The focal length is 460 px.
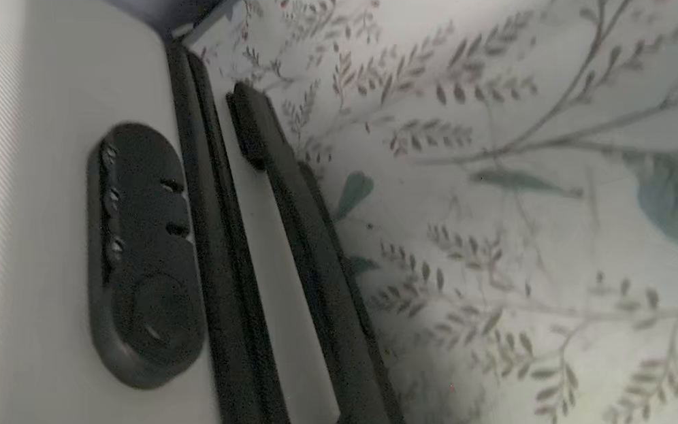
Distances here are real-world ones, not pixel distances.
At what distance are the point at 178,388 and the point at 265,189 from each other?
10.0 centimetres

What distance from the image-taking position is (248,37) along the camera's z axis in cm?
37.5

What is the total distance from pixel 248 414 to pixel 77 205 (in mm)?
79

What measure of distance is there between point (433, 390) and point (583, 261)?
7.8 cm

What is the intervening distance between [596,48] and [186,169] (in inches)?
6.74

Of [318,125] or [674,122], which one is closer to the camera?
[674,122]

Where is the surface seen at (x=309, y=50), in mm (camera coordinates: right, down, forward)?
(-23, -106, 324)

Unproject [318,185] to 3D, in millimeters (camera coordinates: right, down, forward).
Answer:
(-15, -16, 291)

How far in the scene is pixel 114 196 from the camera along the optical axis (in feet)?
0.426

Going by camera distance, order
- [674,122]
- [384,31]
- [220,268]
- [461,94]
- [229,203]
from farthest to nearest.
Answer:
[384,31] → [461,94] → [674,122] → [229,203] → [220,268]

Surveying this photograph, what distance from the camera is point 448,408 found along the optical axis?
22.0 centimetres

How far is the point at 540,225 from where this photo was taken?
0.710ft

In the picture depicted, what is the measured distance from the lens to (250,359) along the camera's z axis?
0.477 ft

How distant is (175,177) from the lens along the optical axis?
0.151 m

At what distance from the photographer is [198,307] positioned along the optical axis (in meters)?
0.131

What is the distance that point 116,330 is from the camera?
0.110m

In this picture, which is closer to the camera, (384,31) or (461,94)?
(461,94)
